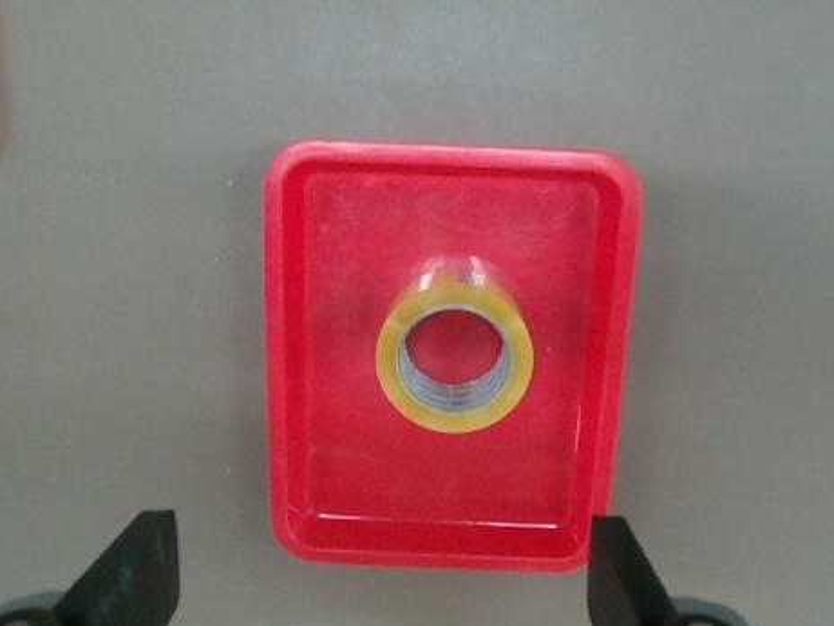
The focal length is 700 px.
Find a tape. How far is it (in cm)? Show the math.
Location: (454, 409)
Opposite edges: (401, 292), (507, 414)
Span in the image = √((507 - 401)² + (414 - 292)²) = 162 px
Actual span ≈ 11.6 cm
Distance = focal length · actual span / span in the image = 700 · 11.6 / 162 = 50.1 cm
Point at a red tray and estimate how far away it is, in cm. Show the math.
Location: (373, 487)
Opposite edges: (438, 565), (454, 149)
Span in the image = √((454 - 438)² + (565 - 149)²) = 416 px
Actual span ≈ 32.6 cm
Distance = focal length · actual span / span in the image = 700 · 32.6 / 416 = 54.9 cm
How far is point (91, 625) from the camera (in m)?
0.113
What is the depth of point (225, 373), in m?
0.555
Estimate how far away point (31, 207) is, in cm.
52.7
